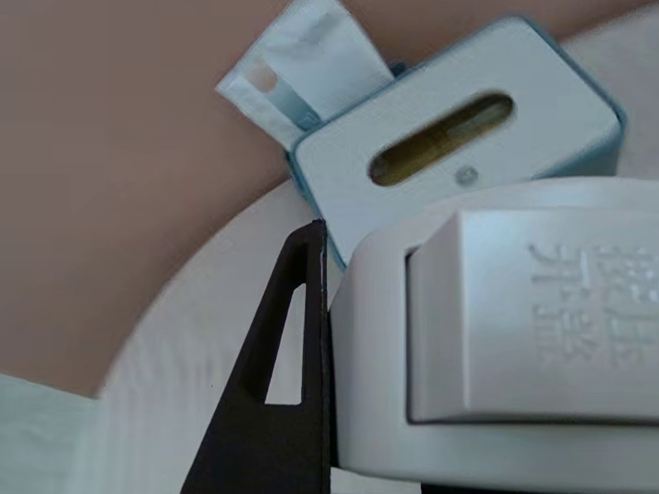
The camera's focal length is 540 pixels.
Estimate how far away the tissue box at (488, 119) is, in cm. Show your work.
Actual size ≈ 18.3 cm
Opposite edges: (298, 184), (595, 84)
Size in pixels = √((595 - 298)² + (184 - 84)²) = 313 px
Distance = focal length × actual size / size in pixels = 540 × 18.3 / 313 = 31.6 cm
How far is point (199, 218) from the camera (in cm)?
50.4
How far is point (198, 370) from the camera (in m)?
0.427
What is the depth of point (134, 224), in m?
0.485
